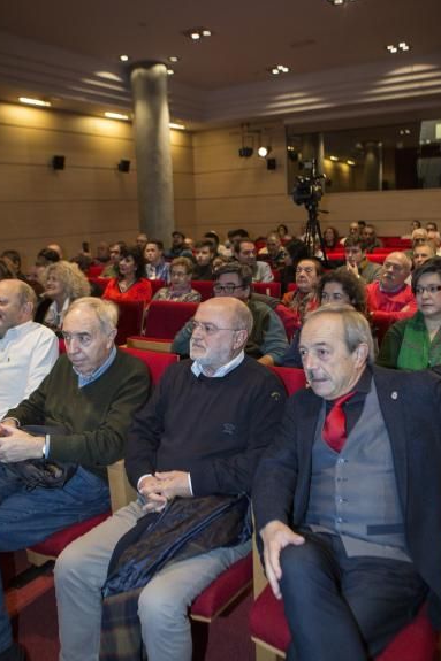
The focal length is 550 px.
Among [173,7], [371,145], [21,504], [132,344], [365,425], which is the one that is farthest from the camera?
[371,145]

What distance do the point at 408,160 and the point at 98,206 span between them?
6.59 metres

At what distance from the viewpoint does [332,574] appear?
147 centimetres

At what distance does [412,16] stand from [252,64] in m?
3.09

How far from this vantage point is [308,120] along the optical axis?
11926 millimetres

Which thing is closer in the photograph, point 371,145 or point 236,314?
point 236,314

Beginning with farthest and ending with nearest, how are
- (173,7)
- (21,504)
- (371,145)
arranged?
1. (371,145)
2. (173,7)
3. (21,504)

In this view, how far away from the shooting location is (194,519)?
1707 millimetres

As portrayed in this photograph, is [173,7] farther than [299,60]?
No

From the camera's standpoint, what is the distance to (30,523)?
195cm

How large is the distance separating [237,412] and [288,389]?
1.34 feet

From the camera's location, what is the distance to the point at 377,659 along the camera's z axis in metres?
1.35

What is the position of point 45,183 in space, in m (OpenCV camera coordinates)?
(-3.20, -2.69, 9.86)

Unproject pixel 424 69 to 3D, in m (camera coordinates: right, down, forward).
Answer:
(3.68, -4.73, 9.97)

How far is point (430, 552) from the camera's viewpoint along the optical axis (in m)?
1.49

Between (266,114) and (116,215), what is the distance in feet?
12.5

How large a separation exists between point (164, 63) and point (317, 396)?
897 cm

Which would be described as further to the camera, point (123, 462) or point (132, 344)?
point (132, 344)

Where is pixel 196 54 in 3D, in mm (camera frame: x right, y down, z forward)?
(-401, -4553, 8968)

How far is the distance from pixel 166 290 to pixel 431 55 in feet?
26.0

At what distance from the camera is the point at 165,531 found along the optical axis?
1.70 metres

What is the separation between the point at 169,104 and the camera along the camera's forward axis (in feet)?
35.9

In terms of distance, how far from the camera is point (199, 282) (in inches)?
202
